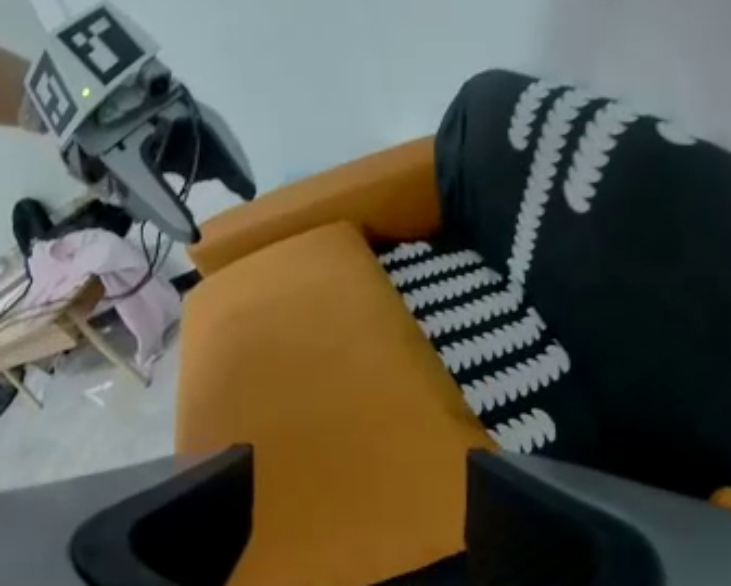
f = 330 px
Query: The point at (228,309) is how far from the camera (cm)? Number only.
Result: 43.8
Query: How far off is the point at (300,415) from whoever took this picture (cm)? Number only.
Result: 29.9
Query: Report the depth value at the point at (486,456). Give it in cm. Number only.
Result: 8.3
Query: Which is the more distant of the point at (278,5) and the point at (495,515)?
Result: point at (278,5)
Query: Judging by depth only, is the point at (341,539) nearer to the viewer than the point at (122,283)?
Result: Yes
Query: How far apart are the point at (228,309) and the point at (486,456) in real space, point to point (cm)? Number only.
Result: 42.1
